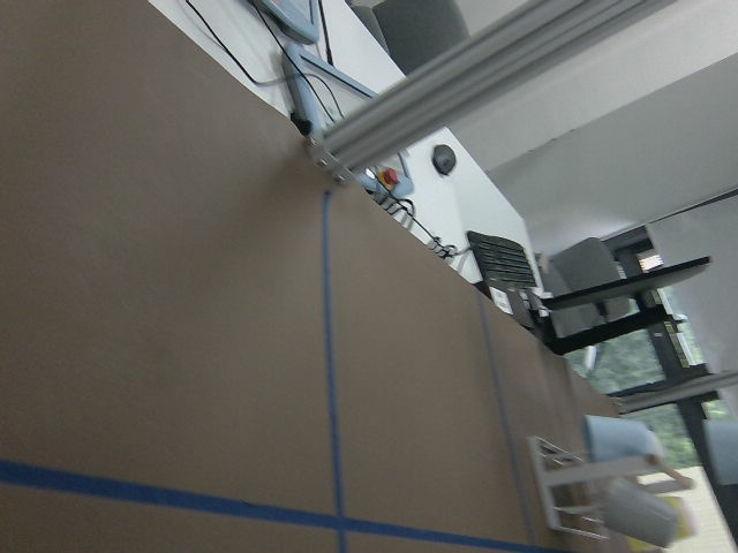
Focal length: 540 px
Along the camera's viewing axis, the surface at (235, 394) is 36.8 centimeters out.
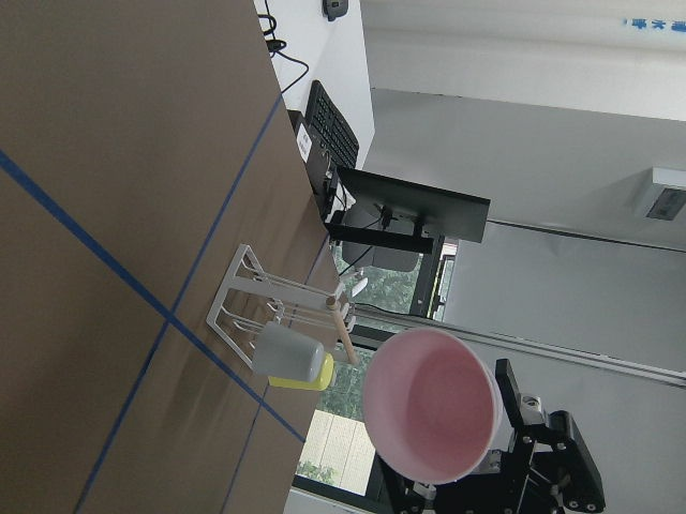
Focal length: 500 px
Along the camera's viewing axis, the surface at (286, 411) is 109.7 centimeters out.
